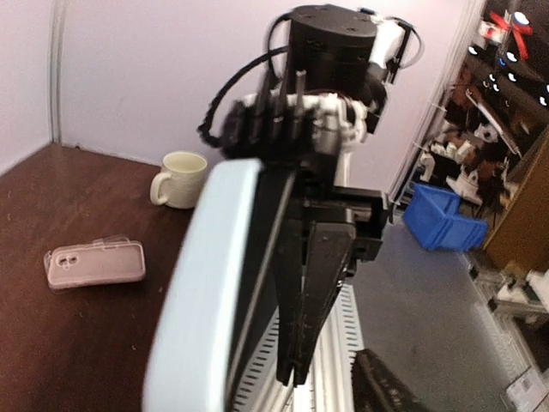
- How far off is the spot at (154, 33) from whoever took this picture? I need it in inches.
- ~21.9 in
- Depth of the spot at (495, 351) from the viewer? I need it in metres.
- ~0.429 m
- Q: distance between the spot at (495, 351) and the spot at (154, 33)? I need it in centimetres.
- ~103.5 cm
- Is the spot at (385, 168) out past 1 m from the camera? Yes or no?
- no
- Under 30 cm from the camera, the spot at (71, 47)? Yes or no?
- no
